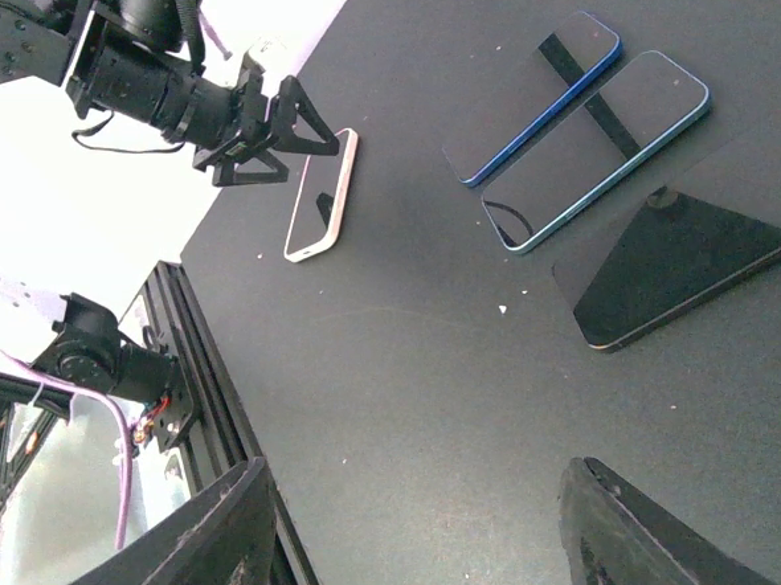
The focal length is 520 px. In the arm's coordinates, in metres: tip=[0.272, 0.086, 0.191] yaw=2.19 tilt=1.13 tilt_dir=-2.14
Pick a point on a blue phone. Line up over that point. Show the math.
Blue phone: pixel (576, 53)
Where the gripper would land: (691, 561)
Offset right in the image ~ 0.012 m (measured in the arm's xy plane; from this camera angle, the point appears left of the landing spot)
Offset up in the image ~ 0.332 m
Image right, in the arm's axes = (cos(yaw), sin(yaw)) = (cos(2.19), sin(2.19)) = (-0.580, 0.814)
Image up, in the arm's axes = (-sin(yaw), cos(yaw)) = (-0.814, -0.580)
Move = offset right * image right + offset up * image up = 0.012 * (-0.580, 0.814) + 0.332 * (-0.814, -0.580) = (-0.277, -0.183) m
Target = tip + move = (0.272, 0.086) + (-0.277, -0.183) = (-0.005, -0.097) m
Distance to move = sqrt((-0.277)**2 + (-0.183)**2) = 0.332 m
Already lined up (within 0.02 m)? 0.332 >= 0.02, so no
